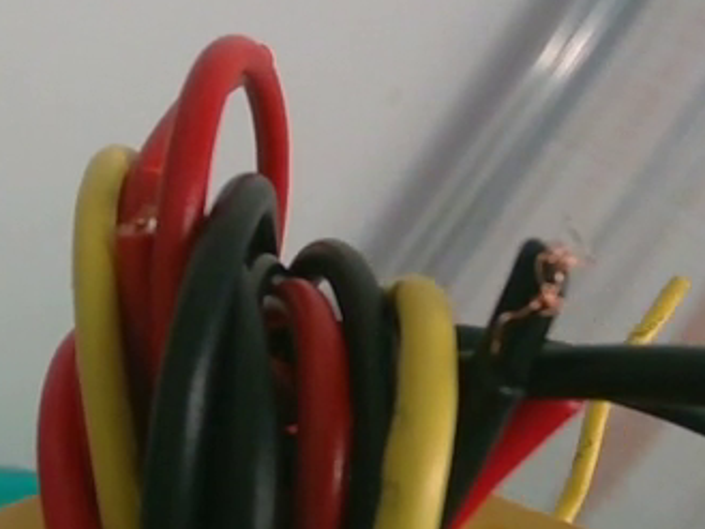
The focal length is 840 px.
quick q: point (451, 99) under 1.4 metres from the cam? yes
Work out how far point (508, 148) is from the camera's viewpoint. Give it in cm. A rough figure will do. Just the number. 87
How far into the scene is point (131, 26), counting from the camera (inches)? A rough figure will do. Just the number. 23
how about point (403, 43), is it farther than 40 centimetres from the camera yes
